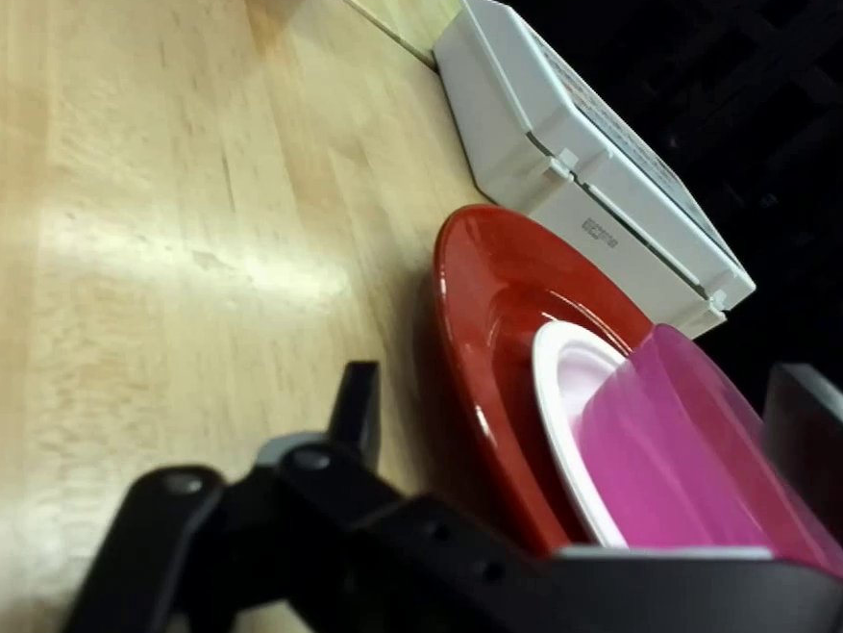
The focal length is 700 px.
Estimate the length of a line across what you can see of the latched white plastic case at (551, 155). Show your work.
True size: about 28.5 cm
Edge pixels: (437, 38), (717, 324)
Apparent size = sqrt((717 - 437)^2 + (324 - 38)^2) = 400 px
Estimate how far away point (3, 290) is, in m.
0.129
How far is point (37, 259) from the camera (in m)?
0.138
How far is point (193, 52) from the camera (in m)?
0.243
